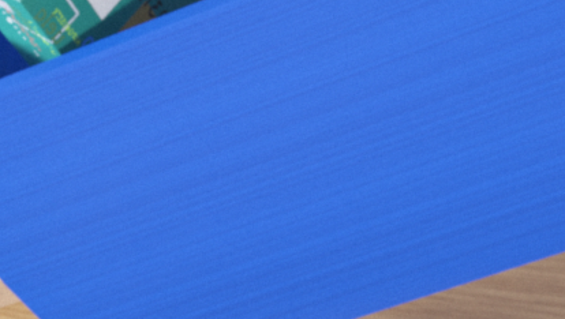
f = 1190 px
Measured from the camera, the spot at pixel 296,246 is 0.592 m away.
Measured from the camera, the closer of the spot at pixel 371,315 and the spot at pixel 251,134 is the spot at pixel 251,134.
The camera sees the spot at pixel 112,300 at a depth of 0.613 m.
